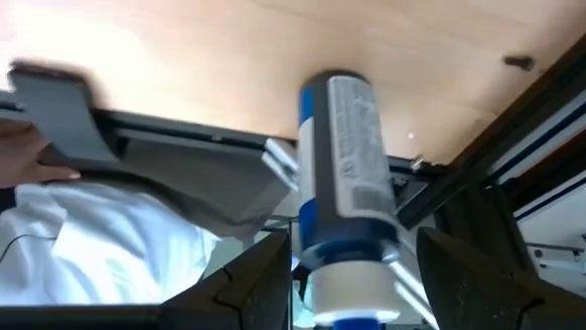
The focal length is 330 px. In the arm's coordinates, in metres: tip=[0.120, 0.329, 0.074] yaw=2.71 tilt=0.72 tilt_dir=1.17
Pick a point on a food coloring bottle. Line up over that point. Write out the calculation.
Food coloring bottle: at (342, 173)
Where the gripper would land: (342, 81)
Offset right in the picture ≈ -0.004 m
Offset up in the picture ≈ 0.010 m (measured in the arm's xy plane; from this camera angle, the point appears below the landing spot)
Picture right, in the arm's axes = (cos(yaw), sin(yaw)) = (cos(2.71), sin(2.71)) = (-0.908, 0.418)
Picture up, in the arm's axes = (-sin(yaw), cos(yaw)) = (-0.418, -0.908)
Move = offset right × picture right + offset up × picture up = -0.004 × (-0.908, 0.418) + 0.010 × (-0.418, -0.908) = (-0.001, -0.011) m
Target = tip + move = (0.120, 0.329) + (-0.001, -0.011) = (0.119, 0.318) m
Length of the move = √((-0.001)² + (-0.011)²) = 0.011 m
Already lined up (within 0.02 m)? 0.011 < 0.02, so yes
